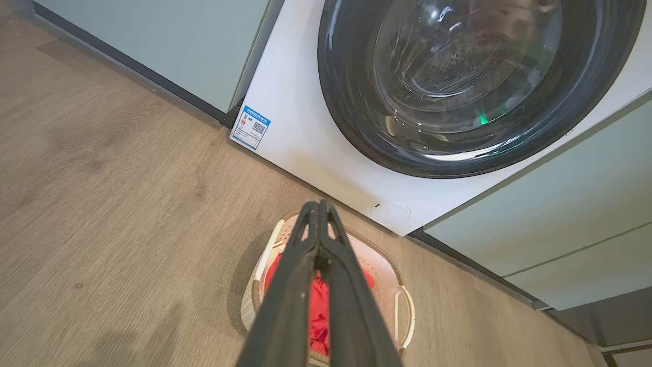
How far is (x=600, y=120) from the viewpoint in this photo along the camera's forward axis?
1.483 ft

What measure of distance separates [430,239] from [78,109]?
982 mm

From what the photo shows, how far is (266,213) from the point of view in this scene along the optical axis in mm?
609

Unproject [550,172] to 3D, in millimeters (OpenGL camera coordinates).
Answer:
(517, 8, -556)

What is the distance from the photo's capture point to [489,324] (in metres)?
0.83

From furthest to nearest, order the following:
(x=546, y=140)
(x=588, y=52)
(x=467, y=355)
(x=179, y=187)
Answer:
(x=467, y=355) > (x=179, y=187) > (x=546, y=140) > (x=588, y=52)

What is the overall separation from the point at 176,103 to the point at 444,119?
65.9cm

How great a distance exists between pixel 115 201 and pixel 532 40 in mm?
777

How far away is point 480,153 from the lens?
1.641 ft

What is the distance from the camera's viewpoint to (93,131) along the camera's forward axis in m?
0.50

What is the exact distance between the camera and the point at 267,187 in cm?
65.4

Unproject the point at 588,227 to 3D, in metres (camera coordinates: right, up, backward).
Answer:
(0.734, -0.143, -0.662)

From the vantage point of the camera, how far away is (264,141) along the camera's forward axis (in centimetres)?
63.0

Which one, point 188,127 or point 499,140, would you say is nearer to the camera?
point 499,140

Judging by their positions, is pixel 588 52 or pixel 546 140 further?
pixel 546 140

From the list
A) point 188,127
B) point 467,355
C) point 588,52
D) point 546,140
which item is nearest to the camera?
point 588,52

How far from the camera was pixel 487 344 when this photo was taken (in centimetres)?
76.7

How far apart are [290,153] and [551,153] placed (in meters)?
0.59

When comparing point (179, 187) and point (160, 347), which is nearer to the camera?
point (160, 347)

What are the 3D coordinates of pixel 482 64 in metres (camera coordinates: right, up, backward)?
(0.279, 0.197, -0.435)

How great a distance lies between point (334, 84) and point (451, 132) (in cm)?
25.6

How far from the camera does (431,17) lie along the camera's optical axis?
0.40 meters

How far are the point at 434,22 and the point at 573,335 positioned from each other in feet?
5.13
